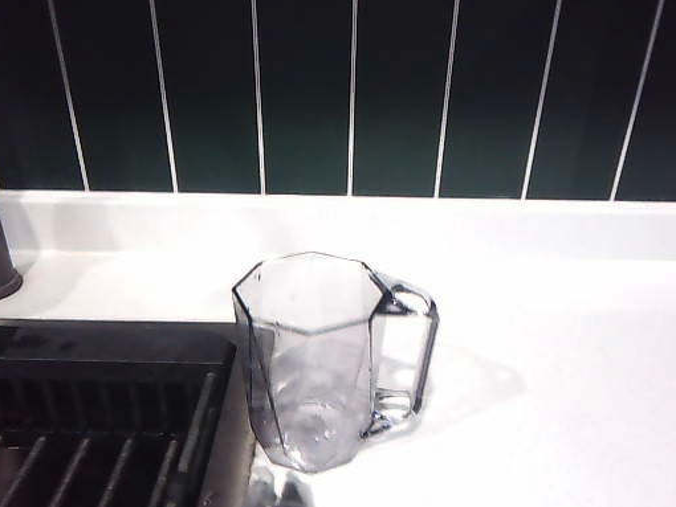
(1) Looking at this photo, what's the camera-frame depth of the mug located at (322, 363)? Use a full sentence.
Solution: The mug located at (322, 363) sits 0.291m from the camera.
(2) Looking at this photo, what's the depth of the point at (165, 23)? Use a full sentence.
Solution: The point at (165, 23) sits 0.470m from the camera.
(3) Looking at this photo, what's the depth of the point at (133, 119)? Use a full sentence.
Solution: The point at (133, 119) sits 0.505m from the camera.
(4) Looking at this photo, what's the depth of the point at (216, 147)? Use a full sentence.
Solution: The point at (216, 147) sits 0.517m from the camera.
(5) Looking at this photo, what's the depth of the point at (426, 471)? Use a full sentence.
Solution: The point at (426, 471) sits 0.336m from the camera.
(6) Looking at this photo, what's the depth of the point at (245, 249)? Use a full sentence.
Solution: The point at (245, 249) sits 0.548m from the camera.
